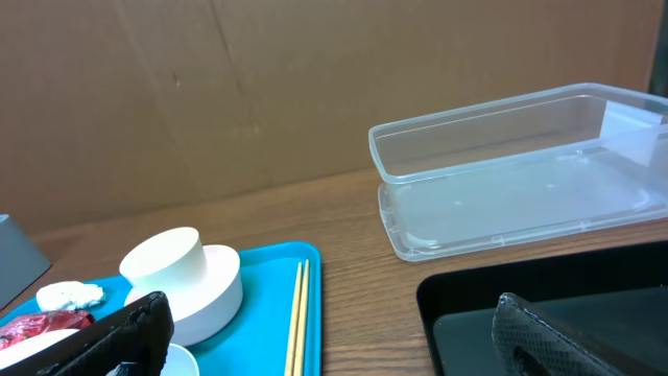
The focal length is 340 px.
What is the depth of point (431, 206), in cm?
36.0
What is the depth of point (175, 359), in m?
0.275
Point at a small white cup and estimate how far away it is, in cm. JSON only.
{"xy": [163, 266], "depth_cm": 31.0}
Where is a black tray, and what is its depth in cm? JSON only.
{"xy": [606, 272], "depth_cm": 28.1}
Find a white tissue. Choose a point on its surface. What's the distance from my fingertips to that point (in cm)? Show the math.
Where the fingertips would meet: pixel (330, 311), depth: about 9.5 cm
White tissue: pixel (70, 296), depth: about 41.7 cm
Ahead = object depth - fingertip depth = 41.7 - 9.5 = 32.2 cm
Right of the fingertips: about -32.4 cm
Down from the fingertips: about 10.1 cm
Total distance = sqrt(ahead^2 + right^2 + down^2) = sqrt(32.2^2 + (-32.4)^2 + 10.1^2) = 46.8 cm
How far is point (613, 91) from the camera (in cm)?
42.9
